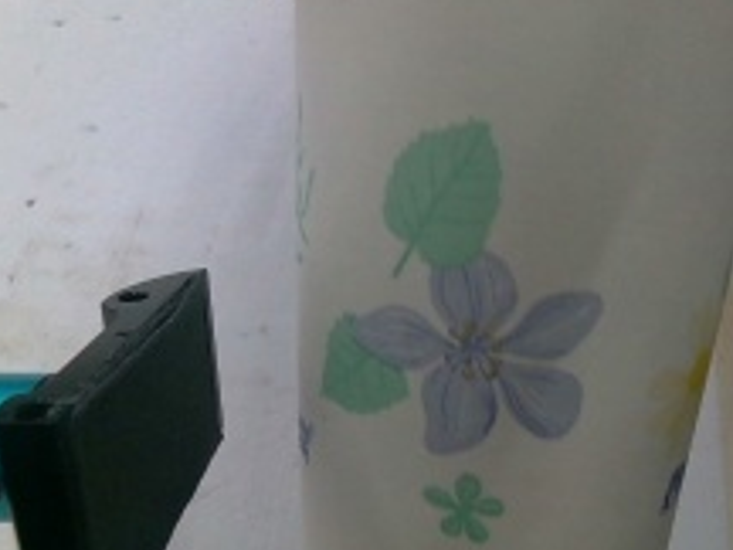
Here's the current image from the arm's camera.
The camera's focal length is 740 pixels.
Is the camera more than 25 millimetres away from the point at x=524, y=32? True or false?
true
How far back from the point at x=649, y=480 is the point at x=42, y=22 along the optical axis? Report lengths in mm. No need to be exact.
197 millimetres
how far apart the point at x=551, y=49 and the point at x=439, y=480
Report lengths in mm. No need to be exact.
42 millimetres
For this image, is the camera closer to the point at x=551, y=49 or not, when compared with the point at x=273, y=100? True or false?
true
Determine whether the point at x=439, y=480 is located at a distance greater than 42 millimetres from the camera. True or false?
true
